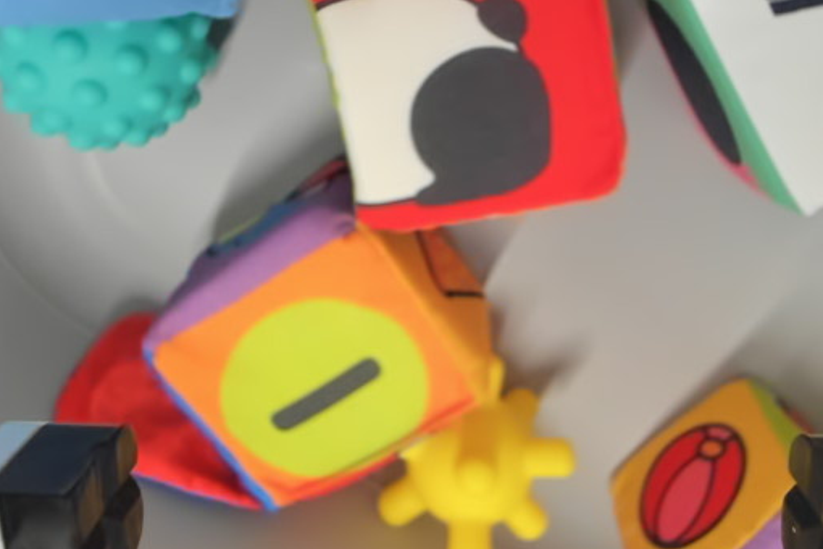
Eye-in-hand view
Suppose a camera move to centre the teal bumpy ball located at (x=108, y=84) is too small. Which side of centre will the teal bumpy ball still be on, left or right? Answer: left
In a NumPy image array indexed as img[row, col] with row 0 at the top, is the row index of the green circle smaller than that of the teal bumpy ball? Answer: no
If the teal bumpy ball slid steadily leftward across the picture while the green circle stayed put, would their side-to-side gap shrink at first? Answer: no
